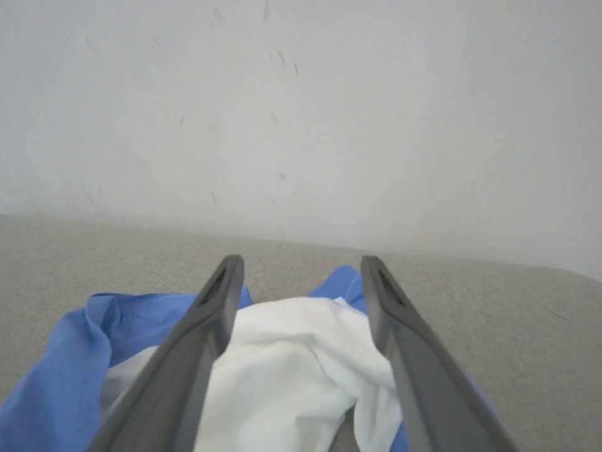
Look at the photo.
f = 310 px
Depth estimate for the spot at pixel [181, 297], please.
approximately 11.2 inches
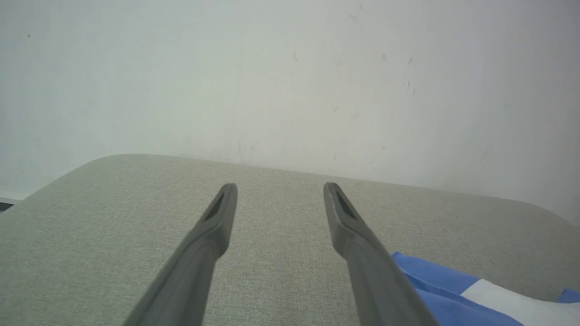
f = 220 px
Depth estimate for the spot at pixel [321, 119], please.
approximately 22.9 inches
